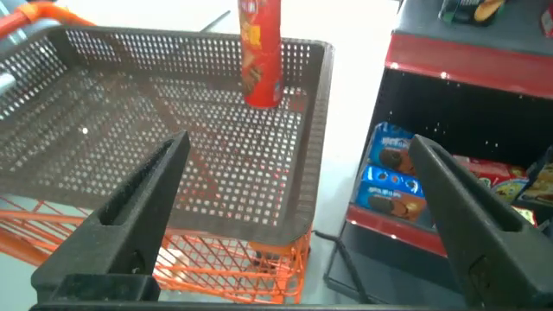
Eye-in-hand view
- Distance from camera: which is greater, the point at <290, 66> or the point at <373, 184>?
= point at <373, 184>
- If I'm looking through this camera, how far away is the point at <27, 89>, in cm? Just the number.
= 48.0
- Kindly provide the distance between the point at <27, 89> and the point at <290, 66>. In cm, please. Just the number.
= 45.3
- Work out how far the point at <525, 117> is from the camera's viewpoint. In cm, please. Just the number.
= 56.2
